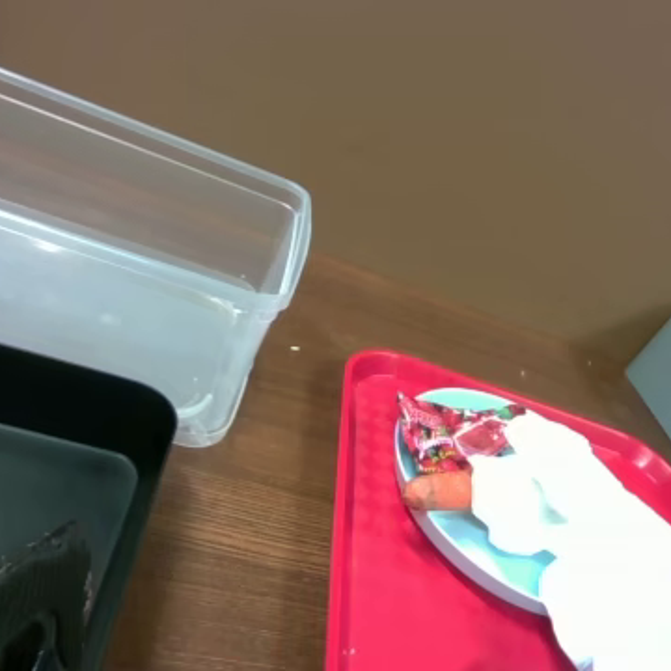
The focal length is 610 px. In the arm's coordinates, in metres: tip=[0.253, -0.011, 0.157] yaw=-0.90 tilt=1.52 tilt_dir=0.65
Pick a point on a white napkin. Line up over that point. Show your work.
White napkin: at (552, 504)
Going straight down, the gripper lands: below the image
Gap right in the image ≈ 0.154 m
Gap up in the image ≈ 0.186 m
Image right, in the arm's axes = (cos(yaw), sin(yaw)) = (cos(-0.90), sin(-0.90)) = (0.622, -0.783)
Image up, in the arm's axes = (-sin(yaw), cos(yaw)) = (0.783, 0.622)
Move = gap right × image right + gap up × image up = 0.154 × (0.622, -0.783) + 0.186 × (0.783, 0.622) = (0.241, -0.005) m
New position = tip + move = (0.253, -0.011) + (0.241, -0.005) = (0.494, -0.016) m
Distance to move = √(0.241² + (-0.005)²) = 0.241 m
Already lined up (within 0.02 m)? 0.241 ≥ 0.02, so no
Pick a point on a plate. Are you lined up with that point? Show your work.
Plate: at (504, 571)
Going straight down, the gripper lands: below the image
Gap right in the image ≈ 0.132 m
Gap up in the image ≈ 0.152 m
Image right, in the arm's axes = (cos(yaw), sin(yaw)) = (cos(-0.90), sin(-0.90)) = (0.622, -0.783)
Image up, in the arm's axes = (-sin(yaw), cos(yaw)) = (0.783, 0.622)
Move = gap right × image right + gap up × image up = 0.132 × (0.622, -0.783) + 0.152 × (0.783, 0.622) = (0.201, -0.009) m
New position = tip + move = (0.253, -0.011) + (0.201, -0.009) = (0.454, -0.020) m
Distance to move = √(0.201² + (-0.009)²) = 0.201 m
Lined up (within 0.02 m)? 0.201 ≥ 0.02, so no
